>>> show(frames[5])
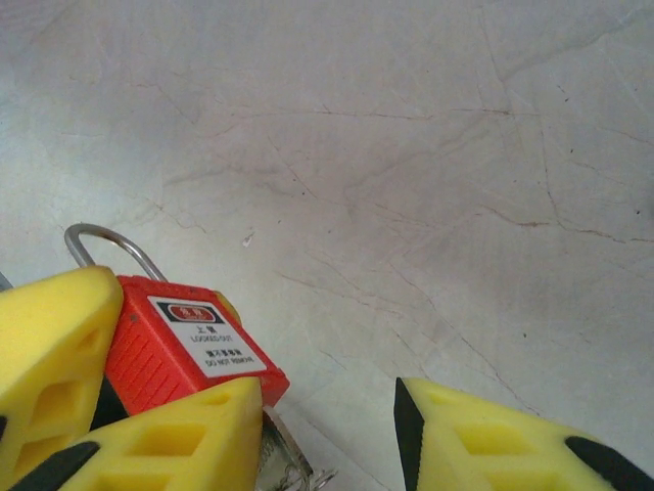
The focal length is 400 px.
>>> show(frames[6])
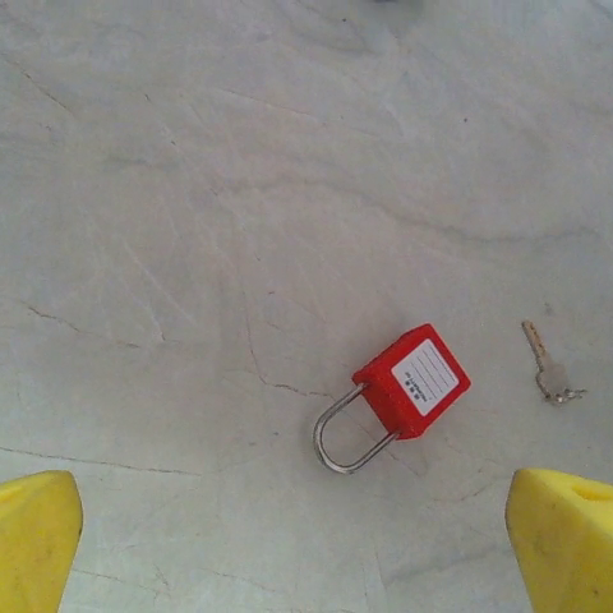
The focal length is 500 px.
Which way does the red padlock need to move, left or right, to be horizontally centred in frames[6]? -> Left.
